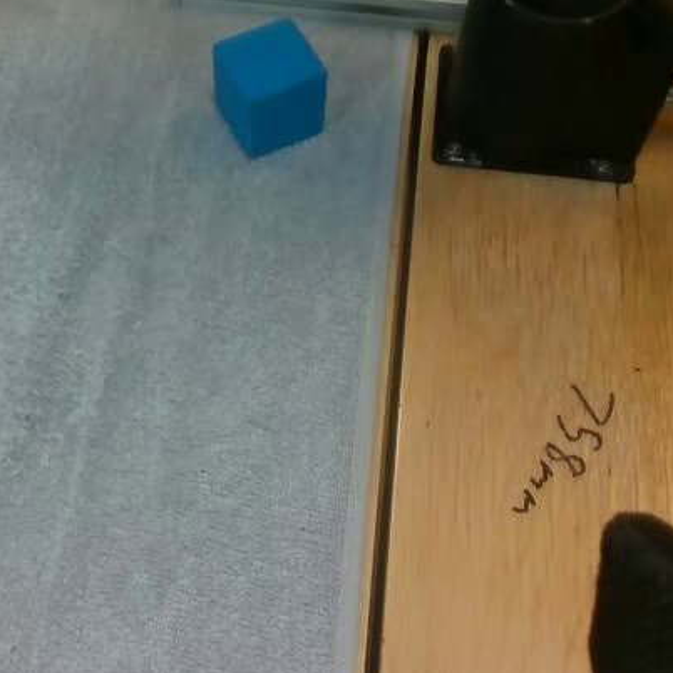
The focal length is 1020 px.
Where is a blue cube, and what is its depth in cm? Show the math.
Position in the image: (268, 84)
Edges: (250, 31), (292, 144)
Span in pixels = √((292 - 250)² + (144 - 31)²) = 121 px
True span ≈ 5.6 cm
Depth = focal length · true span / span in pixels = 1020 · 5.6 / 121 = 47.2 cm
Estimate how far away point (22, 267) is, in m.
0.46
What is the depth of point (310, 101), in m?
0.48
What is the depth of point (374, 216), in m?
0.47
